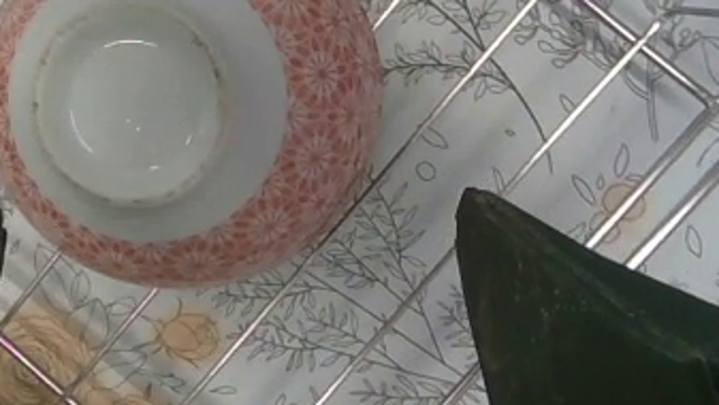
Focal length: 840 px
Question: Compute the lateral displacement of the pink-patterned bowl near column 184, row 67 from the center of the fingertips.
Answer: 1.0 cm left

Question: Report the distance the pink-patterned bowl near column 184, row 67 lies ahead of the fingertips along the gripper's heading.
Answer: 4.6 cm

